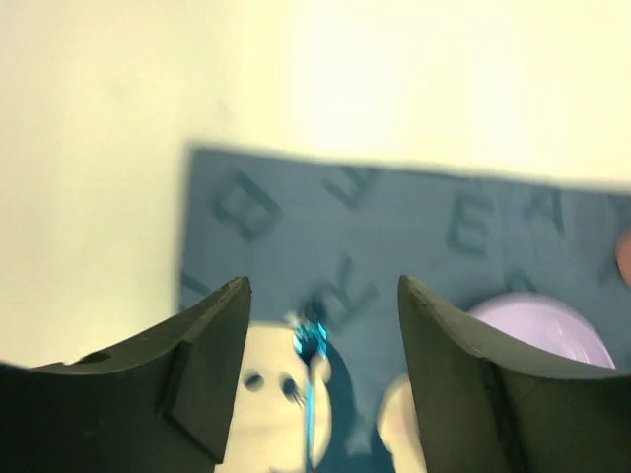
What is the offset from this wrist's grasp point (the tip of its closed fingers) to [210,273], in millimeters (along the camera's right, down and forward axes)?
(-93, 11, 172)

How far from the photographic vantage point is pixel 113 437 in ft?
0.20

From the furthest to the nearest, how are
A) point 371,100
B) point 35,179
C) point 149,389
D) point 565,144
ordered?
point 565,144, point 371,100, point 35,179, point 149,389

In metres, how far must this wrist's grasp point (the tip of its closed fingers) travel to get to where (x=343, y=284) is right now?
0.19

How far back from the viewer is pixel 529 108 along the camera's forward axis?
1.326ft

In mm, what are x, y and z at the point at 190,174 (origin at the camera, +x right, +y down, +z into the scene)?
(-111, -53, 329)

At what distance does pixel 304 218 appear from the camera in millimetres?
342

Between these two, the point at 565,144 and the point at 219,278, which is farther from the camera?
the point at 565,144

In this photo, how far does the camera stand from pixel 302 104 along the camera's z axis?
358mm

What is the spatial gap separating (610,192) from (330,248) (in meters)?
0.31

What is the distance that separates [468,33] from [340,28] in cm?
14.0

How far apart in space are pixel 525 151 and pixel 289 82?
0.820 ft

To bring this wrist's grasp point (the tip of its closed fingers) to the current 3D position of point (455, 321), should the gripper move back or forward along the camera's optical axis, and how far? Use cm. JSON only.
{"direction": "back", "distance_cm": 5.2}

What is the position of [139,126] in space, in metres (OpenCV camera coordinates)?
(-0.155, -0.095, 0.328)

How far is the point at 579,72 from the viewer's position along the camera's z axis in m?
0.42

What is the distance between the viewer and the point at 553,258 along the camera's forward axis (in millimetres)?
383

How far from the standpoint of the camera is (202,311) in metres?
0.11

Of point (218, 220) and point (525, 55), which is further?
point (525, 55)

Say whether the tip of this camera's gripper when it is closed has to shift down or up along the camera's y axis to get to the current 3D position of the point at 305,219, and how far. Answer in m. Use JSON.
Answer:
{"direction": "up", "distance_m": 0.035}

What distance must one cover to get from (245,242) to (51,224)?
0.503 ft

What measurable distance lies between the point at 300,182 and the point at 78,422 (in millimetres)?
303

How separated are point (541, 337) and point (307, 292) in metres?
0.23

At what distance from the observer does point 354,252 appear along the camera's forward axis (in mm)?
347

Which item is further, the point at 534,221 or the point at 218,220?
the point at 534,221

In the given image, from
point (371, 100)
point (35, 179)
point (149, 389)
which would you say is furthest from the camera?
point (371, 100)

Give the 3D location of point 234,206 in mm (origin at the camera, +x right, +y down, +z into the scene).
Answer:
(-75, -26, 333)

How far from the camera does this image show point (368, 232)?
35.2 cm
